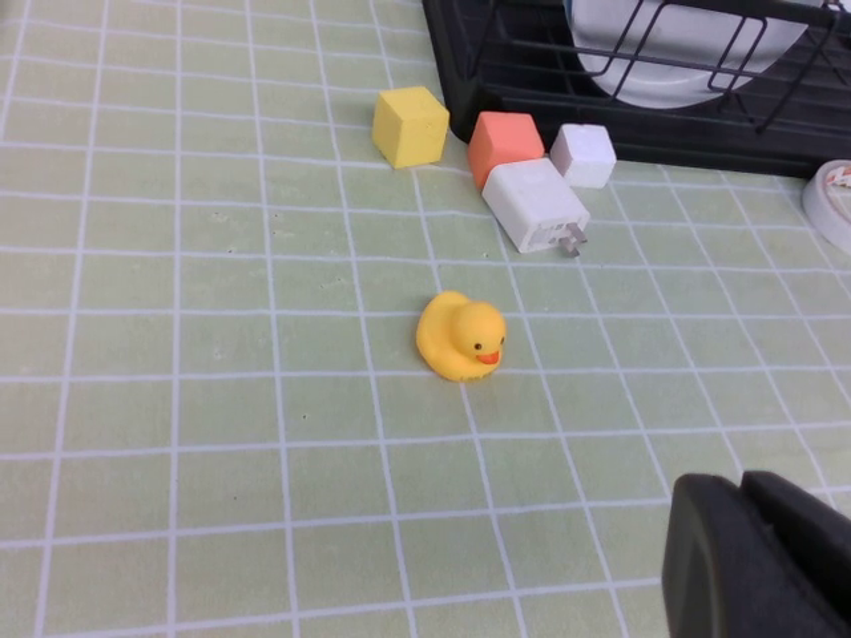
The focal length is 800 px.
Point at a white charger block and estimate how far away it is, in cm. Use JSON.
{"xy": [529, 198], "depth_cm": 49.0}
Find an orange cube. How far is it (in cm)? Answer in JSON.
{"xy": [507, 138], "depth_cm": 51.1}
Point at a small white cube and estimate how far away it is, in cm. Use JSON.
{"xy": [583, 158], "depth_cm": 53.3}
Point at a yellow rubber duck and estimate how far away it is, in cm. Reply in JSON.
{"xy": [459, 331], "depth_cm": 40.4}
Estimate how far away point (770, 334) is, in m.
0.50
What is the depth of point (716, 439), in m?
0.44
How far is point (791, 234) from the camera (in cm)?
57.5
